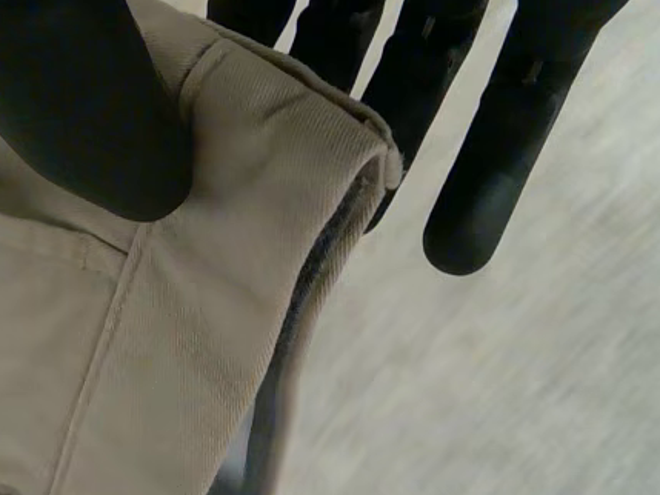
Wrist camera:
From the viewpoint of this shot, is the spot at 528,185 under 1000 mm away?
(A) Yes (B) No
A
How far does the spot at 413,481 lie from the point of view of this shot?
(A) 280 mm (B) 593 mm
B
Checking: how far is the spot at 639,262 from my camera right now?
(A) 589 mm (B) 1215 mm
A
Determine whether the spot at 586,452 is positioned at a distance of less than 200 mm from the camera.
(A) Yes (B) No
B
dist the spot at 382,418 to the spot at 528,185?
(A) 273 mm (B) 1059 mm (C) 537 mm (D) 2088 mm
A
the depth at the spot at 311,457?
(A) 294 mm (B) 140 mm (C) 614 mm
C
Estimate depth: the spot at 426,443.
(A) 839 mm (B) 597 mm
B
